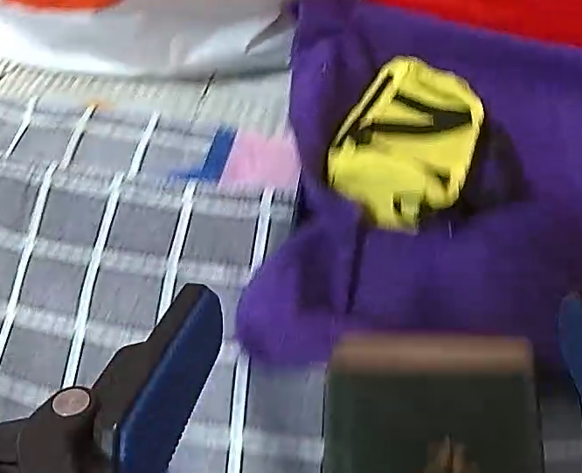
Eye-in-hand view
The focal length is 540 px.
camera distance difference point (533, 120) vs point (373, 170): 6 centimetres
distance from camera to the purple towel located at (539, 235): 27 centimetres
point (576, 340) distance from viewpoint: 10 centimetres
point (568, 412) distance from lens: 23 centimetres
further back: point (153, 220) or point (373, 336): point (153, 220)
